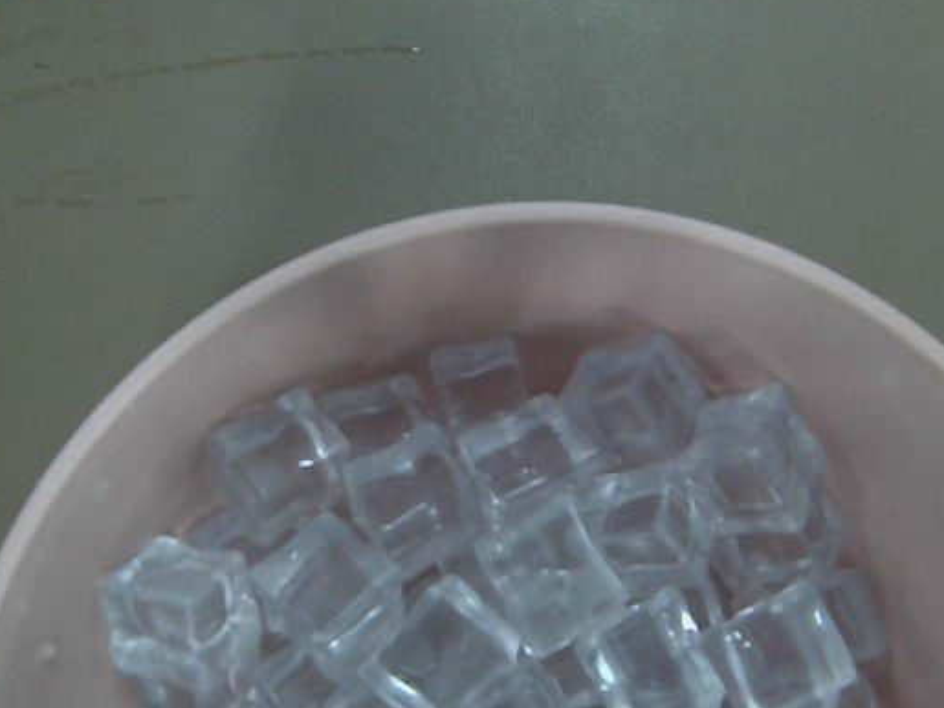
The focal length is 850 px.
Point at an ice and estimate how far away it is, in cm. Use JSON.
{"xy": [635, 397], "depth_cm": 18.1}
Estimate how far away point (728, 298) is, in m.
0.158
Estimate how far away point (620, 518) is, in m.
0.176
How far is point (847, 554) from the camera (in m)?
0.181
